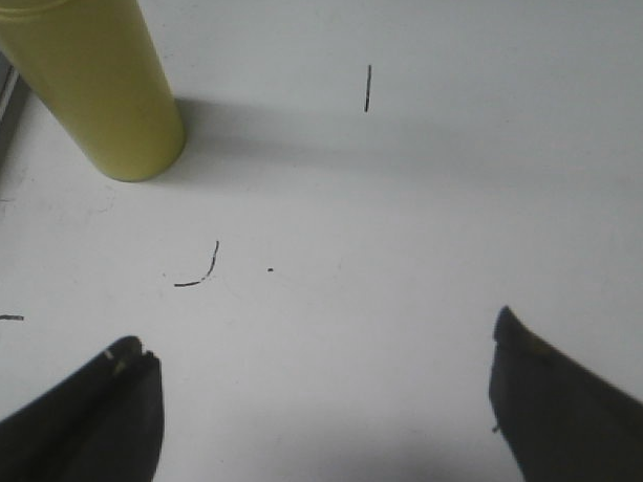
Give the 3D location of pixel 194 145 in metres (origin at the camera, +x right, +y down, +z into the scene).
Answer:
(-0.083, -0.063, 0.336)

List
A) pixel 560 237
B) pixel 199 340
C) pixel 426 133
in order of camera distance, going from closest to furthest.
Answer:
pixel 199 340 < pixel 560 237 < pixel 426 133

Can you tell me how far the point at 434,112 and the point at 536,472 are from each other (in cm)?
29.1

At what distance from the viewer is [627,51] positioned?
15.00 inches

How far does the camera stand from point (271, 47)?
0.36 metres

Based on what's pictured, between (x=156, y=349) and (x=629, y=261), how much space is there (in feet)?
0.94

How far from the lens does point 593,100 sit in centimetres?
36.4

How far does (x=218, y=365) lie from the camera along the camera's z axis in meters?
0.29

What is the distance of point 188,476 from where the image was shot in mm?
270

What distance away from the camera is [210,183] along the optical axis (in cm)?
32.7

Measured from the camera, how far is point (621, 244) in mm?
327

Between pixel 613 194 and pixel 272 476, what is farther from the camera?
pixel 613 194

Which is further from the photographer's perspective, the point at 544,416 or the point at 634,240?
the point at 634,240

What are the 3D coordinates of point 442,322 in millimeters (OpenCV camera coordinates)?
(70, 47, 304)

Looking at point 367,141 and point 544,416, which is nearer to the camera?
point 544,416

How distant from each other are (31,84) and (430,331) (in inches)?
9.54

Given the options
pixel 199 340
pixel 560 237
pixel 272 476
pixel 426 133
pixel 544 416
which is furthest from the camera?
pixel 426 133

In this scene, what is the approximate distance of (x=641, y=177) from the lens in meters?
0.34

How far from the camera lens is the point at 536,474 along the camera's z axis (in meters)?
0.10

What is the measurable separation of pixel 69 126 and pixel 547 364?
25.7 centimetres

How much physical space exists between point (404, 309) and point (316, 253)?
0.06 m

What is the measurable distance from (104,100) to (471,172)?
224 millimetres

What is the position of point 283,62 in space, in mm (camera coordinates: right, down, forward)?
(-27, -126, 362)
